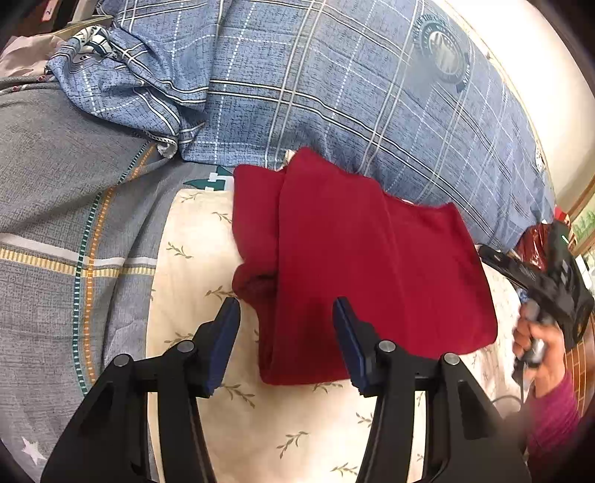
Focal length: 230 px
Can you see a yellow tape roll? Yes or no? No
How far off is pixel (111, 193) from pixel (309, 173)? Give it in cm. About 19.1 cm
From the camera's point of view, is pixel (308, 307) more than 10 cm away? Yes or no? Yes
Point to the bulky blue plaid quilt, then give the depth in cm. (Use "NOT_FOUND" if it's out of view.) (335, 93), 23.8 cm
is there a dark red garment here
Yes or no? Yes
